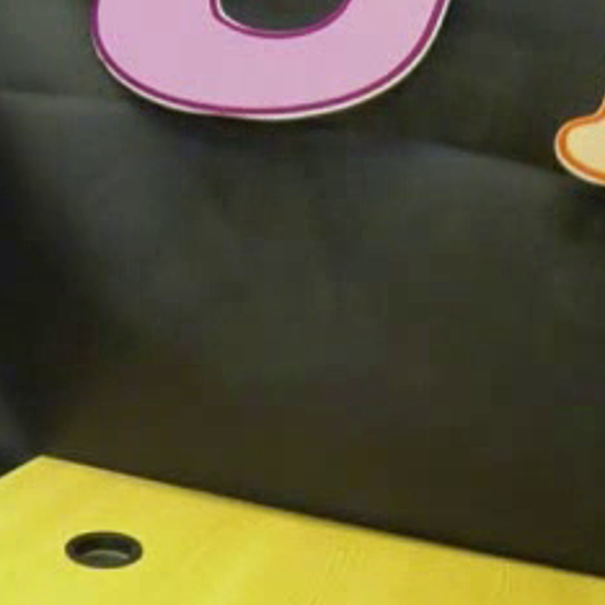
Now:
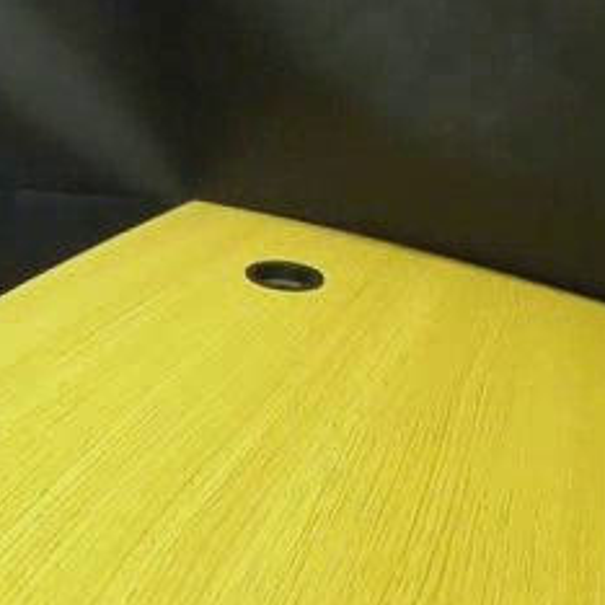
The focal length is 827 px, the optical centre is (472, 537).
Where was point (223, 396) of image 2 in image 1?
out of view
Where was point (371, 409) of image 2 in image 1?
out of view
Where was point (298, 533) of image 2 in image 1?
out of view
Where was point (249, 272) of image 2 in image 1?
[66, 538]
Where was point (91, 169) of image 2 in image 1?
out of view
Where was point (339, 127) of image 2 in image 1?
[157, 378]
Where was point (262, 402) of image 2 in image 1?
out of view
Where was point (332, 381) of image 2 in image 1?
out of view
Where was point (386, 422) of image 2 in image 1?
out of view
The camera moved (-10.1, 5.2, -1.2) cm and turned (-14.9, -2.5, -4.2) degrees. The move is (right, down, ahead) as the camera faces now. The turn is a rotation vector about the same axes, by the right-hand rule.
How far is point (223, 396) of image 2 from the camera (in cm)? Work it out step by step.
Same point in image 1: out of view, so can't triangulate
Depth by eye ≈ 41.1 cm
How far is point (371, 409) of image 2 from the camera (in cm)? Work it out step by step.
Same point in image 1: out of view, so can't triangulate
Depth by eye ≈ 43.5 cm
